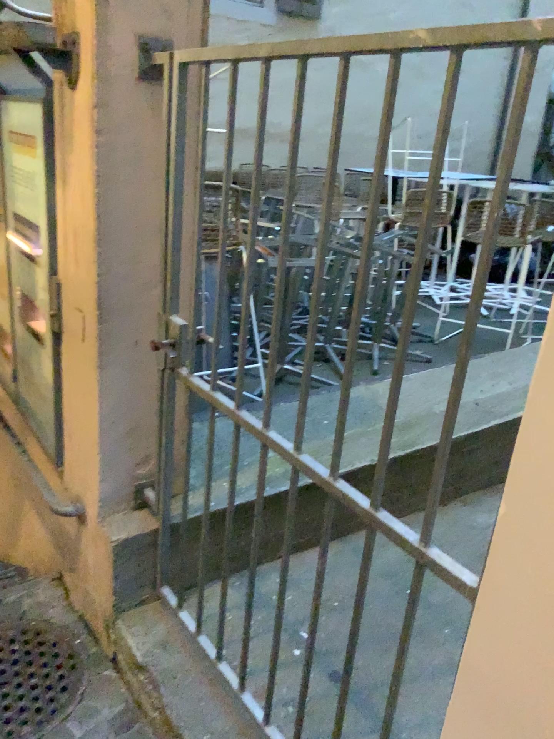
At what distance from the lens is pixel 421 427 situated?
295 centimetres

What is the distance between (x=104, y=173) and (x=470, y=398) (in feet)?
7.31

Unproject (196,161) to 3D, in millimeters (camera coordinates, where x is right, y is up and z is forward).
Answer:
(-223, 558, 1705)

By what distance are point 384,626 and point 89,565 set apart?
1.06 meters

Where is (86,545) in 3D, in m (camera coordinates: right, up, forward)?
(-0.67, -0.65, 2.15)

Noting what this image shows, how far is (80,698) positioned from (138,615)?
0.31 metres

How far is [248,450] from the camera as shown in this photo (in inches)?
94.1

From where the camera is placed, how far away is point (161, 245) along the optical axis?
190cm

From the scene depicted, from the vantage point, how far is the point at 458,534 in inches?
105

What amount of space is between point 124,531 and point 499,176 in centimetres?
171

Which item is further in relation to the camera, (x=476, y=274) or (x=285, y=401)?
(x=285, y=401)

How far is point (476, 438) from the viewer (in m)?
3.20

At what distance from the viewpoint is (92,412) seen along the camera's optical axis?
77.2 inches

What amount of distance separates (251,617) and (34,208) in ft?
5.82

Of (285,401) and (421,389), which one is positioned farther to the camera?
(421,389)

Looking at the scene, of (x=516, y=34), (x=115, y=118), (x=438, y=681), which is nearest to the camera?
(x=516, y=34)

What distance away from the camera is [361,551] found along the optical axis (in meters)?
1.28

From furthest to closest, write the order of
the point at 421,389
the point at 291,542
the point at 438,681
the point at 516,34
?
the point at 421,389, the point at 291,542, the point at 438,681, the point at 516,34

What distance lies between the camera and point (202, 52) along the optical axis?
56.1 inches

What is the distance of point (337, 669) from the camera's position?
1.93m

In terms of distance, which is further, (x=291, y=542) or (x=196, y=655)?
(x=291, y=542)

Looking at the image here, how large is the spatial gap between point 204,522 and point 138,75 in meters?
1.47

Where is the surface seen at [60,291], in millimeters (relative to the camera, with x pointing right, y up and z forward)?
(-739, 239, 2094)
